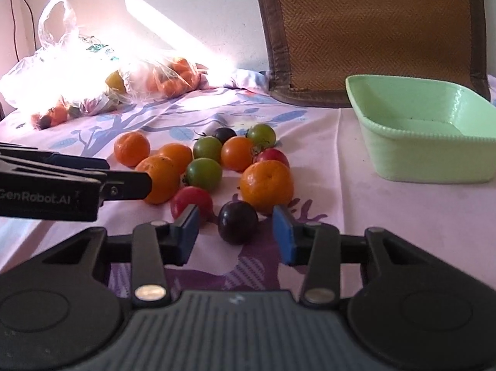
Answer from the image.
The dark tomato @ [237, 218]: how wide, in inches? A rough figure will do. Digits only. 1
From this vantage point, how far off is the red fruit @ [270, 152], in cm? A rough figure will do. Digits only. 23
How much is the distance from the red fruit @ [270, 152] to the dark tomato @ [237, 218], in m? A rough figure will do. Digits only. 0.07
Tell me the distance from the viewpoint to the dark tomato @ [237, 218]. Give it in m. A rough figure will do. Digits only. 0.18
